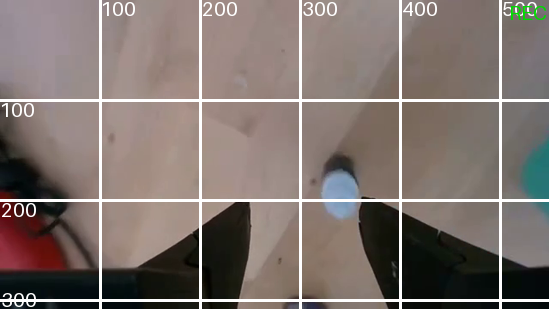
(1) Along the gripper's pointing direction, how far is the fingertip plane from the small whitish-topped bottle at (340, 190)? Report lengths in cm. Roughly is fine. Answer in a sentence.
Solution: The along-axis distance from the fingertips to the small whitish-topped bottle at (340, 190) works out to 3 centimetres.
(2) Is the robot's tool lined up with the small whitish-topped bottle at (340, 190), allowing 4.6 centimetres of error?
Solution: Yes
